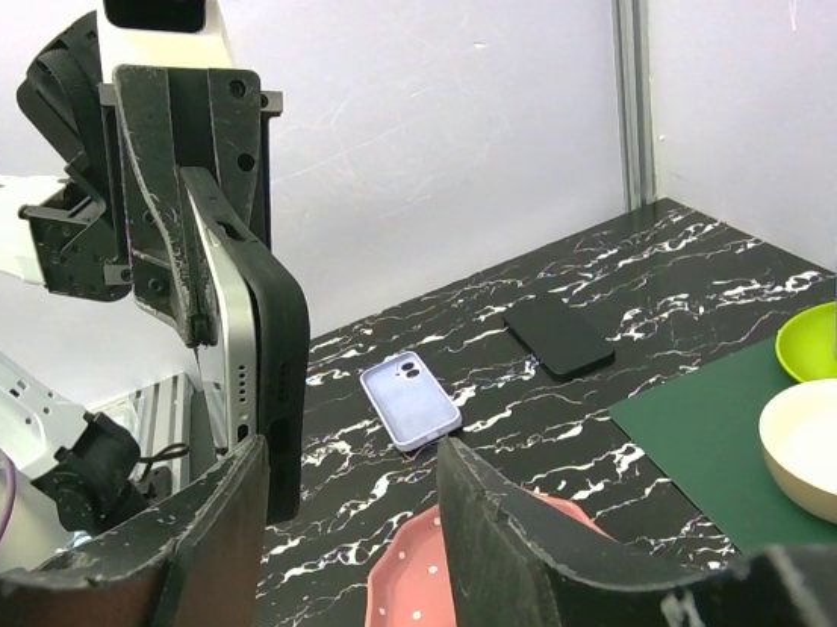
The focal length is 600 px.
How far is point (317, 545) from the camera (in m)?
0.55
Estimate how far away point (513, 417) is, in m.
0.60
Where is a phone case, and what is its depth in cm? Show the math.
Pixel: (410, 402)
Opposite edges: (380, 416), (440, 383)
Size in the image = sqrt((440 - 380)^2 + (416 - 383)^2) = 68 px
Actual size ≈ 7.7 cm
Depth = focal length * actual size / size in the image = 600 * 7.7 / 68 = 67.9 cm
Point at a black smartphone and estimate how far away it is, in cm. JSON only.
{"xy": [550, 329], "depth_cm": 68.3}
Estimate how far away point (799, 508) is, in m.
0.43
